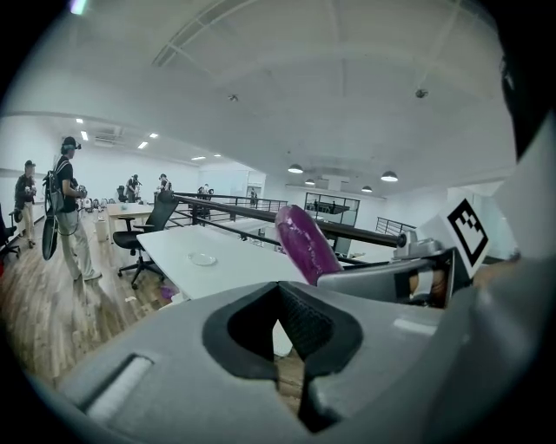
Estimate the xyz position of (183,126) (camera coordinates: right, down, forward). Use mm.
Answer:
(-2099, -2100, 2146)

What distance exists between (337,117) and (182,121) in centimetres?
353.2

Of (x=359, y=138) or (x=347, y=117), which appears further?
(x=359, y=138)

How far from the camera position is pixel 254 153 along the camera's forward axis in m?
4.401

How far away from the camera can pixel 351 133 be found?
2951 millimetres

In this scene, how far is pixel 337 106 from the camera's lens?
83.83 inches

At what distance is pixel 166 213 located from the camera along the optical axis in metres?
1.412

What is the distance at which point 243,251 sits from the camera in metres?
0.887

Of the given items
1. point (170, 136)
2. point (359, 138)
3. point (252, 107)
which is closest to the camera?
point (170, 136)

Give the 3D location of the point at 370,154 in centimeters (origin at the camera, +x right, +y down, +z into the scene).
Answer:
(318.4, -229.5, 372.4)

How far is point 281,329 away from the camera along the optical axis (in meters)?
0.347

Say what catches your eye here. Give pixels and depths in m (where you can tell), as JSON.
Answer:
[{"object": "eggplant", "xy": [305, 244]}, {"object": "plate", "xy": [202, 259], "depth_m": 0.659}]

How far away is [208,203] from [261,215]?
680mm

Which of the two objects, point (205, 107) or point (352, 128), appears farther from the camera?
point (352, 128)

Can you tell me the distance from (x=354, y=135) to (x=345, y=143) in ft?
1.742

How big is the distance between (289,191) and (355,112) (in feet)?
19.503

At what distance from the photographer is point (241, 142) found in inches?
144.19

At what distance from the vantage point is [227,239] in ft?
3.402
